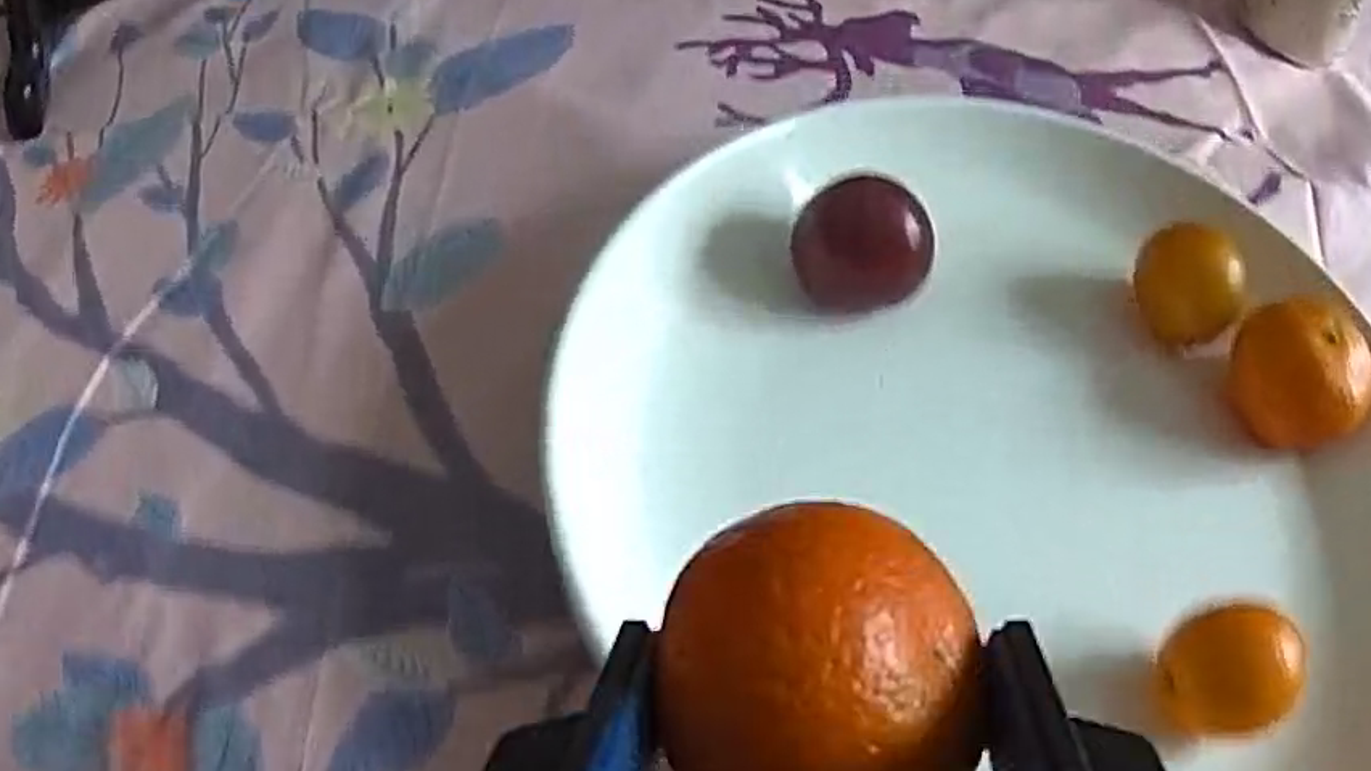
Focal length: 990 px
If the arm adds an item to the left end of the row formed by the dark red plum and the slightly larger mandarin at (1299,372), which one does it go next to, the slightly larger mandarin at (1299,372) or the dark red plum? the dark red plum
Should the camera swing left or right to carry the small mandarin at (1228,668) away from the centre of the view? left
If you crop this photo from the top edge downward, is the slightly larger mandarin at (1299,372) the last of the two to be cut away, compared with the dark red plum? yes
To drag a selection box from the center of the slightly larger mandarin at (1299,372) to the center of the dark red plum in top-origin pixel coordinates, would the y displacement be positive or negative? negative
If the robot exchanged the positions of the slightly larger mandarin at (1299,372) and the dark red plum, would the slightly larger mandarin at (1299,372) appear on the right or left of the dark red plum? left
